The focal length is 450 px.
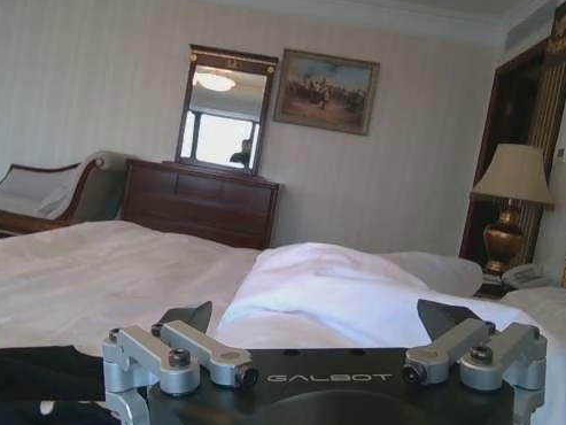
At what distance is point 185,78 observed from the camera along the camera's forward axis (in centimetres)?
372.7

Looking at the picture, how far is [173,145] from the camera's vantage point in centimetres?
376.6

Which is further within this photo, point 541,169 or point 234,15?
point 234,15

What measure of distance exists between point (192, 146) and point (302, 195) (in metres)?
0.994

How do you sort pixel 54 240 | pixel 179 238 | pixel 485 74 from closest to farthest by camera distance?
1. pixel 54 240
2. pixel 179 238
3. pixel 485 74

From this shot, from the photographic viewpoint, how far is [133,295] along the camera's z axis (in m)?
0.993

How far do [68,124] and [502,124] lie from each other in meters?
3.505

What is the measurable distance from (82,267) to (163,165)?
7.463 feet

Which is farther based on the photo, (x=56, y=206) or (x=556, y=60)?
(x=56, y=206)

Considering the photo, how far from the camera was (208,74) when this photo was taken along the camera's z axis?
368.5 centimetres

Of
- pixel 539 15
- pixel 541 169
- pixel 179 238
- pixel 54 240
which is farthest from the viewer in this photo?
pixel 539 15

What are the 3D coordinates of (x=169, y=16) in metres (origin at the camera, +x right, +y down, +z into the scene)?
(-0.933, -1.610, 3.699)

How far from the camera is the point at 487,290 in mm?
1970

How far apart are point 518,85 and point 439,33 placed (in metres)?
0.775

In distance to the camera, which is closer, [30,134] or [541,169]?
[541,169]

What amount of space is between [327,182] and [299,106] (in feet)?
2.177

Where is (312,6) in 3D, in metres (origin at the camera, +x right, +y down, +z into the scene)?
(0.242, -1.675, 3.637)

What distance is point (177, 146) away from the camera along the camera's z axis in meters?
3.735

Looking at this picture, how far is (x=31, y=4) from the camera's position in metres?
3.742

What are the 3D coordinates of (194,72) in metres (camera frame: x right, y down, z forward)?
(-0.722, -1.142, 3.694)

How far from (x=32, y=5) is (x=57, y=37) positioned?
337 millimetres

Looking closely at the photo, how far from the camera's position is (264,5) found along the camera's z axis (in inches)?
143.92

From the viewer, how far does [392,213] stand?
3.722 meters
